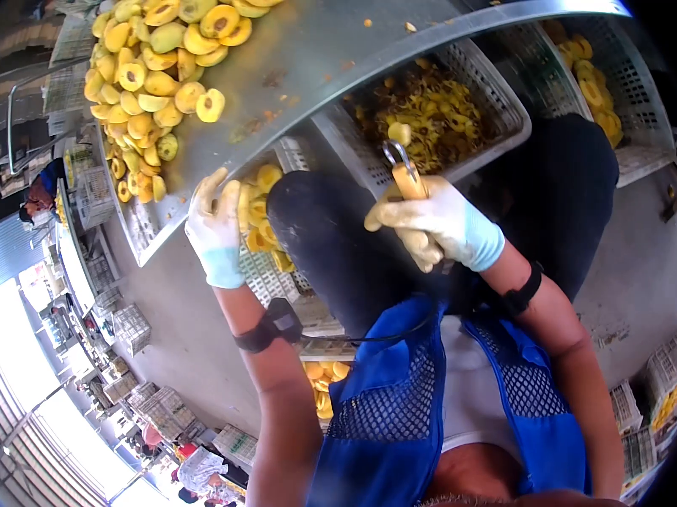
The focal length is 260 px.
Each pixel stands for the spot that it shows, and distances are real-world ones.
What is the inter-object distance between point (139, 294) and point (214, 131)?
2.198 metres

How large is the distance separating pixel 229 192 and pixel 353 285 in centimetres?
22.4

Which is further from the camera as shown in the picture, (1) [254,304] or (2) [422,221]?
(1) [254,304]

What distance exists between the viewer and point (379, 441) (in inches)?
7.45

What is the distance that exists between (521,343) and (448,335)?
108 millimetres

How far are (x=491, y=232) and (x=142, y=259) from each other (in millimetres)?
824

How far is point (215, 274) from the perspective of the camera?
30.4 centimetres

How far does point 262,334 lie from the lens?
13.39 inches

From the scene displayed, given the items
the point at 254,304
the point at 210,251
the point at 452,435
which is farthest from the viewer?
the point at 254,304

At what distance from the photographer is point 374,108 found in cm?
65.2

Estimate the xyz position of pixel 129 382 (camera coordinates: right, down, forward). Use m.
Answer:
(-4.246, 2.632, 3.517)

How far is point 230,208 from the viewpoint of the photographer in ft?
0.978

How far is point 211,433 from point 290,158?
10.884ft

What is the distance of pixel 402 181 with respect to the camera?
0.786 ft

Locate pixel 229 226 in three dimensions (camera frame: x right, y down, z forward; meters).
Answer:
(-0.131, -0.033, 0.294)

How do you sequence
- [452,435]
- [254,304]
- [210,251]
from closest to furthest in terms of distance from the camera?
[452,435], [210,251], [254,304]

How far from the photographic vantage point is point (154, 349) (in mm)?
2100

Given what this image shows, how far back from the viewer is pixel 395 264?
43.7cm

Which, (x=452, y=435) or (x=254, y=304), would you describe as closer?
(x=452, y=435)

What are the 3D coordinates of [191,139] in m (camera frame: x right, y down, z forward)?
(-0.329, -0.264, 0.481)

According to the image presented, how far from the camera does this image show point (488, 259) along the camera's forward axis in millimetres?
244

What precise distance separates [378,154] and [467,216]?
51.1 cm
